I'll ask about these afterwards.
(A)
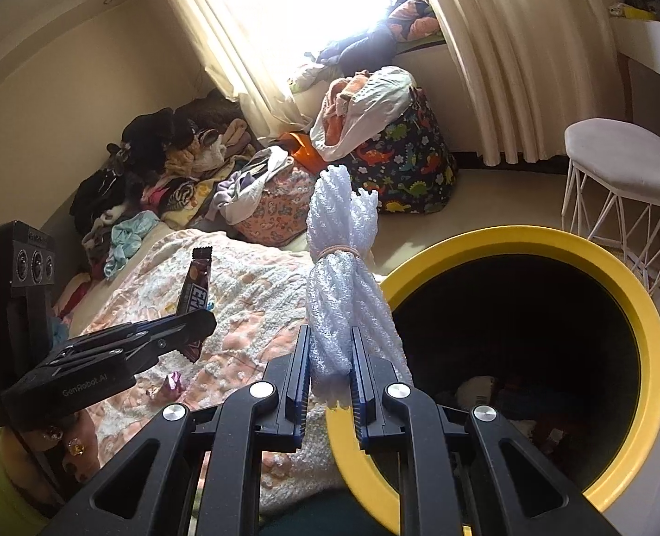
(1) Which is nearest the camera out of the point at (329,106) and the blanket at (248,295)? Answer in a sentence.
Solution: Out of the point at (329,106) and the blanket at (248,295), closest to the camera is the blanket at (248,295).
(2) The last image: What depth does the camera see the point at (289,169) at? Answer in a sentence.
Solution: The point at (289,169) appears at a camera distance of 1452 millimeters.
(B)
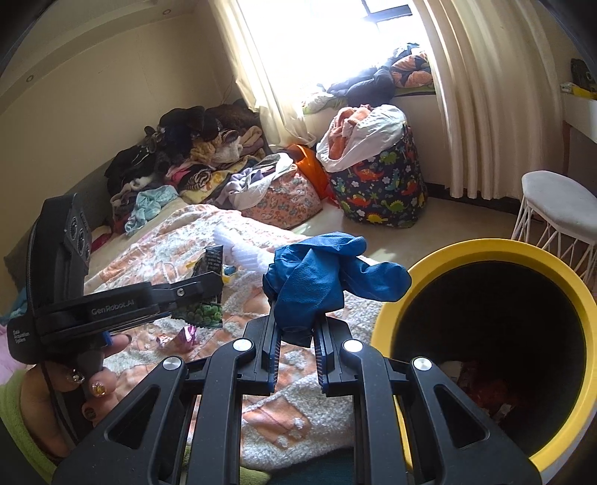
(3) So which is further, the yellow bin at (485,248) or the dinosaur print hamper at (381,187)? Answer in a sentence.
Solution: Comparing the yellow bin at (485,248) with the dinosaur print hamper at (381,187), the object at greater depth is the dinosaur print hamper.
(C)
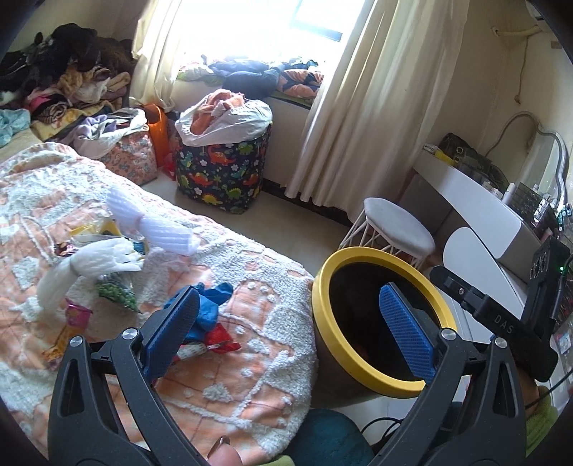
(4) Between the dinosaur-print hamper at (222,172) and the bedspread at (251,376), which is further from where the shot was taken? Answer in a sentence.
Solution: From the camera's viewpoint, the farther of the bedspread at (251,376) and the dinosaur-print hamper at (222,172) is the dinosaur-print hamper.
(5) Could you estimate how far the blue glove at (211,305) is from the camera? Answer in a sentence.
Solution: From the lens, the blue glove at (211,305) is about 191 millimeters away.
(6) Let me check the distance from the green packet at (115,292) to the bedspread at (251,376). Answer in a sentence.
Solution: The distance of the green packet at (115,292) from the bedspread at (251,376) is about 151 millimeters.
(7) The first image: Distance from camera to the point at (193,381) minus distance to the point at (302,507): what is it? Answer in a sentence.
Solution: Taking the point at (302,507) as the reference, the point at (193,381) is farther away by 115 millimeters.
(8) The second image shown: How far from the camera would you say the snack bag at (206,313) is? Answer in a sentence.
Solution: The snack bag at (206,313) is at a depth of 161 millimeters.
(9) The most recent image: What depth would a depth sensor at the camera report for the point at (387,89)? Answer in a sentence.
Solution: From the look of it, the point at (387,89) is 964 millimeters from the camera.
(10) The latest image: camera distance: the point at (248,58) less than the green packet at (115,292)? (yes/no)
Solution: No
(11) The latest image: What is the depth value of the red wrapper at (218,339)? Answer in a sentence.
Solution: The depth at the red wrapper at (218,339) is 183 millimeters.
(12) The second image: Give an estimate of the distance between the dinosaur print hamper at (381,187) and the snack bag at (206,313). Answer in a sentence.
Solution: A straight line from the dinosaur print hamper at (381,187) to the snack bag at (206,313) would be 1018 millimeters long.
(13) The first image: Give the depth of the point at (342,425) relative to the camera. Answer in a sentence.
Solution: The point at (342,425) has a depth from the camera of 177 millimeters.
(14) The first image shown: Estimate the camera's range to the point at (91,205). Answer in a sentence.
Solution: The point at (91,205) lies at roughly 1340 millimeters from the camera.
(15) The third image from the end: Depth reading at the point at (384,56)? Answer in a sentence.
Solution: The photo places the point at (384,56) at a depth of 1001 millimeters.
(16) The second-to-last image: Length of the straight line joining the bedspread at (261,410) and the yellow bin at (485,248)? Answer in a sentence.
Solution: Between the bedspread at (261,410) and the yellow bin at (485,248), the distance is 304 millimeters.
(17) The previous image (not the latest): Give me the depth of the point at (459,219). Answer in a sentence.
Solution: Seen from the camera, the point at (459,219) lies at a depth of 996 millimeters.
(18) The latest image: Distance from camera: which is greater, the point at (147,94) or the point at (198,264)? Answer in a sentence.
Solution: Of the point at (147,94) and the point at (198,264), the one farther from the camera is the point at (147,94).
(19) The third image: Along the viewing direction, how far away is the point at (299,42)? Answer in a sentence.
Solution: The distance from the camera to the point at (299,42) is 1421 millimeters.
